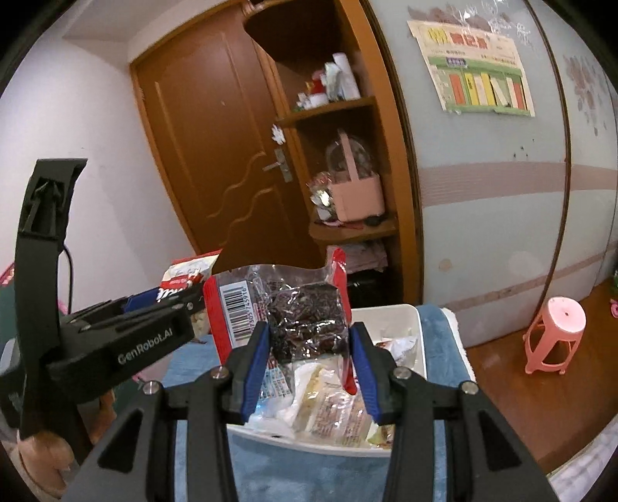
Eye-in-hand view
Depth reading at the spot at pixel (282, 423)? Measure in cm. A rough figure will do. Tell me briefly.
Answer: Roughly 28 cm.
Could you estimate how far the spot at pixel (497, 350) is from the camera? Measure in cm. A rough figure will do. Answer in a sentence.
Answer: Its depth is about 86 cm.
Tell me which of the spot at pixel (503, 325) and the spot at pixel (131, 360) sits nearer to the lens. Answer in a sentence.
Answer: It looks like the spot at pixel (131, 360) is nearer.
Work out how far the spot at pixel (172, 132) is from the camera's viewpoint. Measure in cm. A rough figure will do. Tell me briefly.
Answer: Looks like 109 cm.
